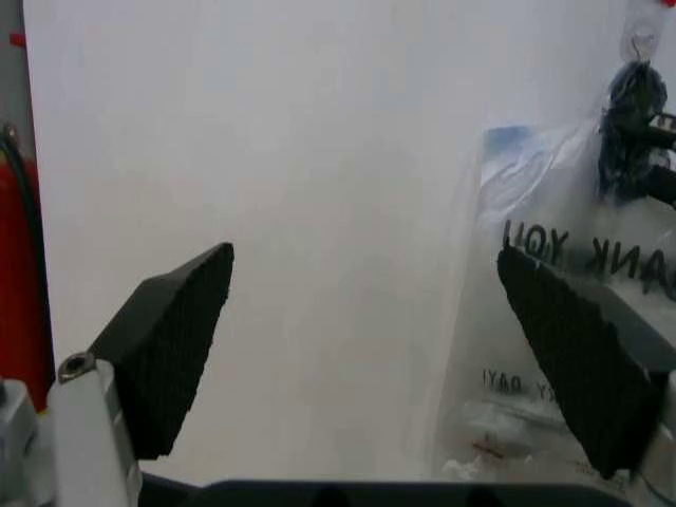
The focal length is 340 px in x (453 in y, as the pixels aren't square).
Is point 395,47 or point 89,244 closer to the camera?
point 395,47

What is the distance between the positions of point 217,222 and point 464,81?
0.359 metres

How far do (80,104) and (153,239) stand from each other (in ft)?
0.562

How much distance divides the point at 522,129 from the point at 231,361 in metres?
0.473

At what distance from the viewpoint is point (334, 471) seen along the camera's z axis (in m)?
0.549

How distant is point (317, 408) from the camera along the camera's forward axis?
0.531 m

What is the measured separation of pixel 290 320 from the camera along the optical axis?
508mm

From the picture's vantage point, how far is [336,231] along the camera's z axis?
47.6 cm

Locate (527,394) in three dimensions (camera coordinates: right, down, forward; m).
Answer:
(0.247, 0.134, 0.440)

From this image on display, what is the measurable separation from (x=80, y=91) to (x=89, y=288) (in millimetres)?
224

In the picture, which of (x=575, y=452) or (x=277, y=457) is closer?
(x=575, y=452)

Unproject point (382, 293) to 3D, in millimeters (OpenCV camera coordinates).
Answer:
(66, 40, 484)

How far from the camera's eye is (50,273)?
542mm

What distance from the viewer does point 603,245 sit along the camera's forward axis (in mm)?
411

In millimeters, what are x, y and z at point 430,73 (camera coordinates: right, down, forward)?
(117, -169, 425)

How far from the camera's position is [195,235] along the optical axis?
0.500 m

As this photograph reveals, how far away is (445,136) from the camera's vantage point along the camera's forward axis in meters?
0.437

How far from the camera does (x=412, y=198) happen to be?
1.494 ft

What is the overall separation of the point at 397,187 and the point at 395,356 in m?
0.184

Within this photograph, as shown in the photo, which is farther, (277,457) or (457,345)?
(277,457)
